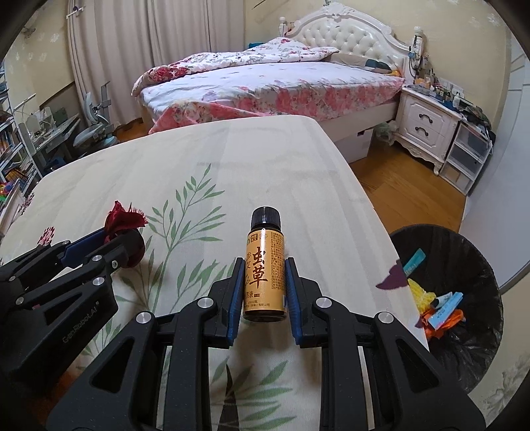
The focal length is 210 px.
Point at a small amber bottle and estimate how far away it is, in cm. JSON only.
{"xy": [265, 269], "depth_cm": 10.5}
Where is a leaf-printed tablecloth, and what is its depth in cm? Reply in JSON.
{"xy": [265, 159], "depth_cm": 23.7}
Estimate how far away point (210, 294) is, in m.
0.087
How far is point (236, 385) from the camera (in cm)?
8.9
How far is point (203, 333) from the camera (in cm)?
6.4
